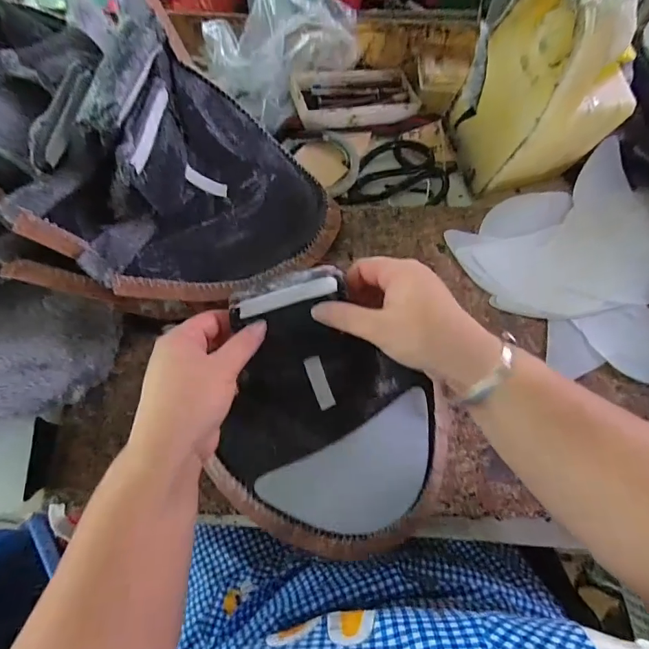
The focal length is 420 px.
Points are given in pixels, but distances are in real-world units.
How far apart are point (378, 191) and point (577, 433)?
1.090ft

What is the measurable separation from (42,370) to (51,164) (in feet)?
0.533

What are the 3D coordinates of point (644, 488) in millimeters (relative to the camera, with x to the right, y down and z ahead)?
(185, 95, 244)

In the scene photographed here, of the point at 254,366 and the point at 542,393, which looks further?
the point at 254,366

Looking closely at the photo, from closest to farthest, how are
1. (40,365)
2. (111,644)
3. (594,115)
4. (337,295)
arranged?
(111,644)
(337,295)
(40,365)
(594,115)

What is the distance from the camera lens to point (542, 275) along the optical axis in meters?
0.409

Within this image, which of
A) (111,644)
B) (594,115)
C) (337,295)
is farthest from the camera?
(594,115)

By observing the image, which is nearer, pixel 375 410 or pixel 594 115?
pixel 375 410

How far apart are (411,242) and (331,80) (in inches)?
9.88

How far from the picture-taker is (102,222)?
335mm

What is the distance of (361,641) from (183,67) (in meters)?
0.467

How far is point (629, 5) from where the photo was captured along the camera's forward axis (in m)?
0.303

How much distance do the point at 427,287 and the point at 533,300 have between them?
183 millimetres

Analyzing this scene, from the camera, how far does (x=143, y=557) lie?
239mm

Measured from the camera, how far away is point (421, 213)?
444mm

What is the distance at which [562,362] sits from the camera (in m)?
0.383

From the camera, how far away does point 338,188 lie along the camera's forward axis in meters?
0.476

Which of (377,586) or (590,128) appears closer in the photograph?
(377,586)

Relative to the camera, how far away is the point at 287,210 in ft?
1.377

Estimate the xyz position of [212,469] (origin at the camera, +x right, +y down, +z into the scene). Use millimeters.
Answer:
(-86, 112, 324)

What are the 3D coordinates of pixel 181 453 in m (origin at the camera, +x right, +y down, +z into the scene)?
(-0.085, 0.077, 0.251)

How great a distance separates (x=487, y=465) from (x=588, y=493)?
0.090 m

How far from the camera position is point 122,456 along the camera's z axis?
9.82 inches
